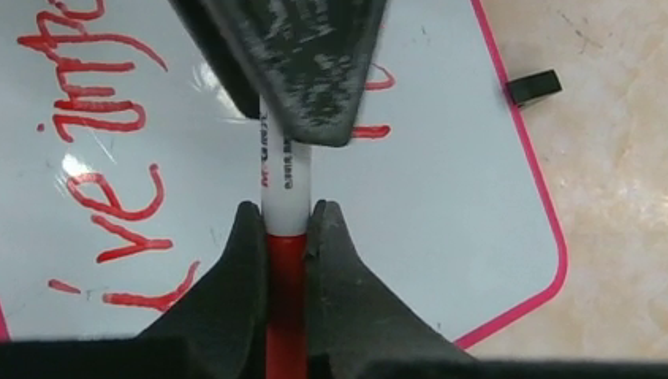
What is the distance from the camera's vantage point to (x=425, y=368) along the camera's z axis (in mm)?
35

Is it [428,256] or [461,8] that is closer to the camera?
[428,256]

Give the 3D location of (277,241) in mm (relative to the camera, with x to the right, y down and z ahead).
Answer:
(-10, 9, 119)

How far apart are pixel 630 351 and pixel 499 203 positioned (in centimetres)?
12.6

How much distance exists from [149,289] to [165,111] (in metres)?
0.070

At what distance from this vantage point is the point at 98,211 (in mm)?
252

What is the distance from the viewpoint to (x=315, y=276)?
10.4 centimetres

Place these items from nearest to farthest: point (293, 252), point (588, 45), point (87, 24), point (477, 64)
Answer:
point (293, 252), point (87, 24), point (477, 64), point (588, 45)

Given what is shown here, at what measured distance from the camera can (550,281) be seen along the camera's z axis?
0.369 m

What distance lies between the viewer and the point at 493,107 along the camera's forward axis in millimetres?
370

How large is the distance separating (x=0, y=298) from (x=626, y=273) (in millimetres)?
326

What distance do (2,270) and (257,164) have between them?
107 mm

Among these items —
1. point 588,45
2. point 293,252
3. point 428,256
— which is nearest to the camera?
point 293,252

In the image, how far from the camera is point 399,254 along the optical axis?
32.1 cm

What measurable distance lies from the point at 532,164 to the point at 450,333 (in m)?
0.108

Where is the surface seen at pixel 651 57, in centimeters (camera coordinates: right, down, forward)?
(17.8, -7.4, 38.8)

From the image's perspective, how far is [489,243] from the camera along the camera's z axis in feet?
1.153

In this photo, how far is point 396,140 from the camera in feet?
1.086

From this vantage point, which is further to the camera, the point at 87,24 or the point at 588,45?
the point at 588,45

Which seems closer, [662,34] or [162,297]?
[162,297]

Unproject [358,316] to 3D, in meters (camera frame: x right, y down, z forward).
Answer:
(0.003, 0.016, 0.088)

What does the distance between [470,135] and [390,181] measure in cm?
6.0

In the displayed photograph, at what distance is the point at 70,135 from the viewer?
250mm
